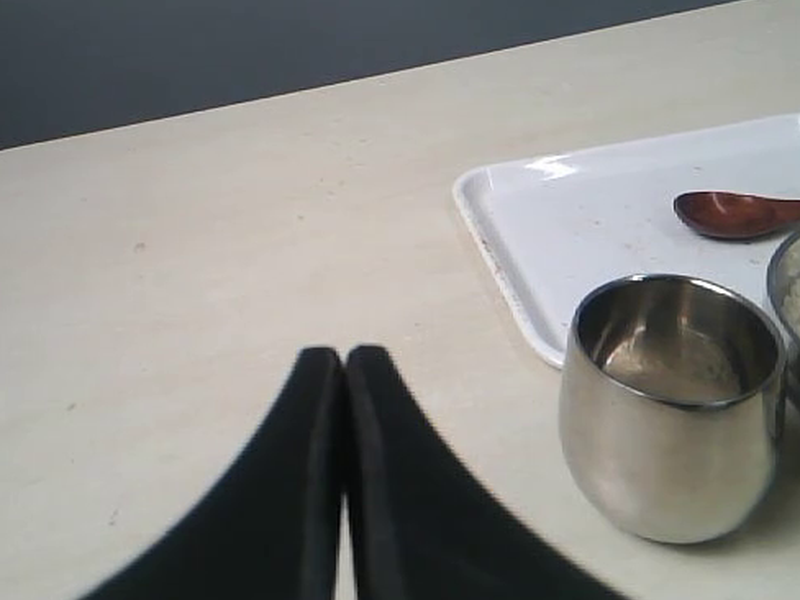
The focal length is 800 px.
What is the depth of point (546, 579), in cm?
6.2
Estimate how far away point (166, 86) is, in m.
0.905
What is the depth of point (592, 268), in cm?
45.5
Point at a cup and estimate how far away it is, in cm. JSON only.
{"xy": [672, 404], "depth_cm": 27.1}
